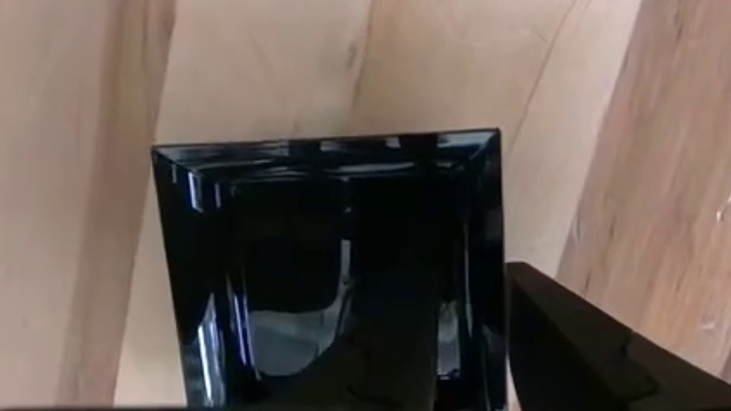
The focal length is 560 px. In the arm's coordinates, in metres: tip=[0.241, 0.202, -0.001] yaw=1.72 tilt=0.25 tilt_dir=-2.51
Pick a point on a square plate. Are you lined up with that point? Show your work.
Square plate: pixel (336, 282)
Where the gripper would land: (476, 281)
Error right in the picture ≈ -0.025 m
Error up in the picture ≈ 0.001 m
Picture right, in the arm's axes = (cos(yaw), sin(yaw)) = (cos(1.72), sin(1.72)) = (-0.149, 0.989)
Picture up, in the arm's axes = (-sin(yaw), cos(yaw)) = (-0.989, -0.149)
Move = error right * picture right + error up * picture up = -0.025 * (-0.149, 0.989) + 0.001 * (-0.989, -0.149) = (0.003, -0.025) m
New position = tip + move = (0.241, 0.202) + (0.003, -0.025) = (0.244, 0.177) m
Length of the move = sqrt(0.003^2 + (-0.025)^2) = 0.025 m
Lined up (within 0.02 m)? 0.025 >= 0.02, so no
